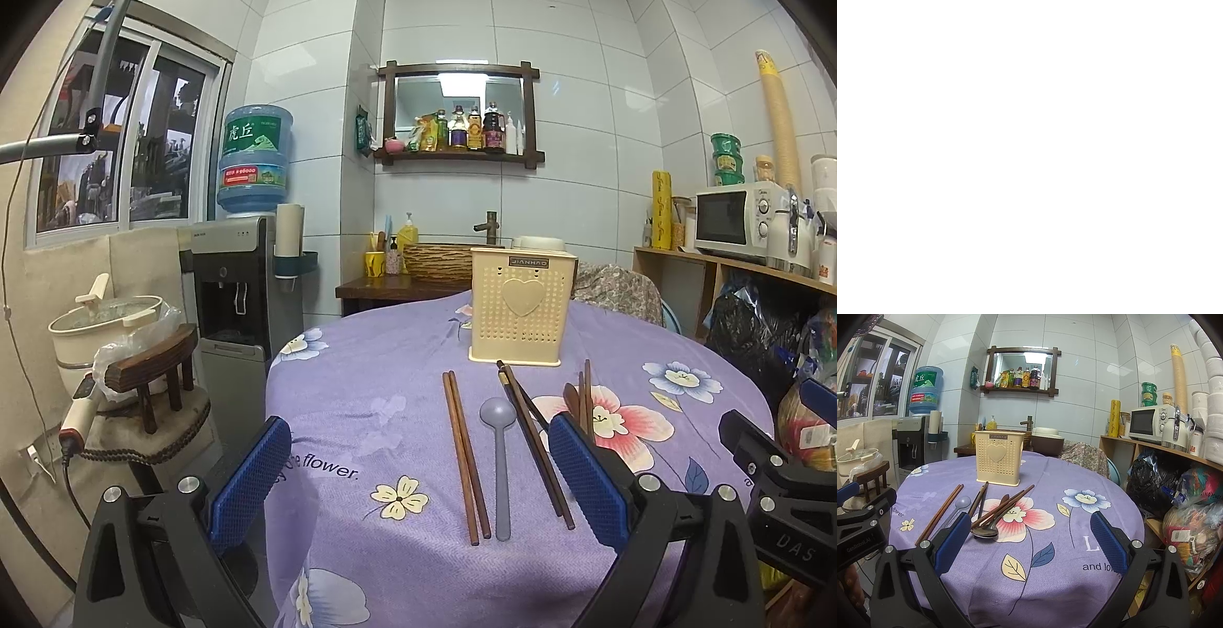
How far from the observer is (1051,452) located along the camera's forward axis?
99.7 cm

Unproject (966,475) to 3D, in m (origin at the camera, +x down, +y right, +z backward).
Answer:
(0.020, -0.218, -0.478)

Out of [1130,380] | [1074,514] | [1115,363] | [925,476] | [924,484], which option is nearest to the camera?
[1074,514]

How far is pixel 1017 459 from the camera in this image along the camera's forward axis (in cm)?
41.5

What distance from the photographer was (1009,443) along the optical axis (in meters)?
0.40

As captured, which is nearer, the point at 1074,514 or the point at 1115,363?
the point at 1074,514

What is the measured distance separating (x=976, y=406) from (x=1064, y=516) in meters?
1.40

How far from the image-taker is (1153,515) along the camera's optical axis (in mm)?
584

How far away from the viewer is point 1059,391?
1306 millimetres

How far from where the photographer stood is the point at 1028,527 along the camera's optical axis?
0.854ft

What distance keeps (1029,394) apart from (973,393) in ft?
1.79

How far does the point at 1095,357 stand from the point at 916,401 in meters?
1.75

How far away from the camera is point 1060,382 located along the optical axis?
1.28 m

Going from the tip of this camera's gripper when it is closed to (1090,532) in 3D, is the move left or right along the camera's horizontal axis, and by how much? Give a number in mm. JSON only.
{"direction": "right", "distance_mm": 113}

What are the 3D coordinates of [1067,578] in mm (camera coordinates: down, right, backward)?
(141, 48, -150)

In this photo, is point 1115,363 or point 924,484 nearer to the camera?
point 924,484

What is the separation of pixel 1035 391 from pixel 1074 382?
16.40 inches

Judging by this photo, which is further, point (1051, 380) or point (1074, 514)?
point (1051, 380)

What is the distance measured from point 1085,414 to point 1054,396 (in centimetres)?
35.8

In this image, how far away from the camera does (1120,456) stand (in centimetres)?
126.7

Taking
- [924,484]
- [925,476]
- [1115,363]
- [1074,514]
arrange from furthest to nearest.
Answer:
[1115,363], [925,476], [924,484], [1074,514]

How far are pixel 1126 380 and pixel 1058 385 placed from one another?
73.6cm

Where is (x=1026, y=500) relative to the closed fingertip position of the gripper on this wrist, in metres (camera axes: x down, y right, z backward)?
(0.039, -0.009, -0.231)

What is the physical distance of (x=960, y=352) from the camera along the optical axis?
872mm

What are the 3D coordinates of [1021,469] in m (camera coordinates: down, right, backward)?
(0.001, -0.034, -0.598)

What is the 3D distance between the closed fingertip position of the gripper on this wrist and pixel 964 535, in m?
0.06

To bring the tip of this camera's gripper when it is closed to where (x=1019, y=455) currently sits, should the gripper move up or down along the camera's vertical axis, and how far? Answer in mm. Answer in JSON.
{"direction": "up", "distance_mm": 77}
